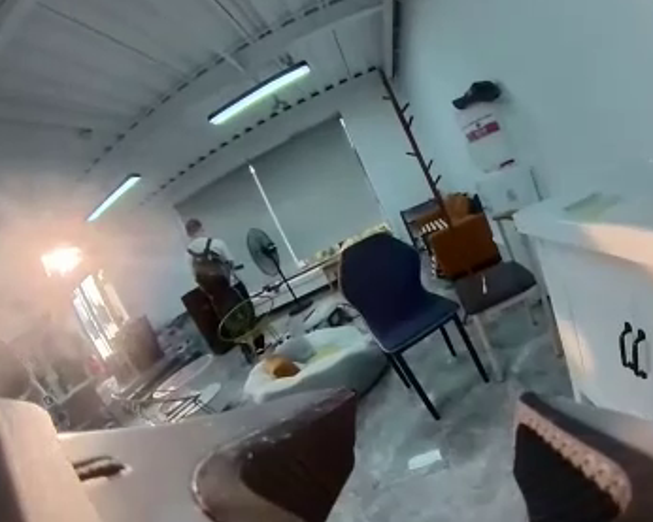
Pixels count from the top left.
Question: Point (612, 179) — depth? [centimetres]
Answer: 47.9cm.

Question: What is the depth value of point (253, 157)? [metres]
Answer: 4.974m.

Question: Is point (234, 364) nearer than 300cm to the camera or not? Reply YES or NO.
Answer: NO.

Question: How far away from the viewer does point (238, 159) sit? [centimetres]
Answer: 502.3cm.

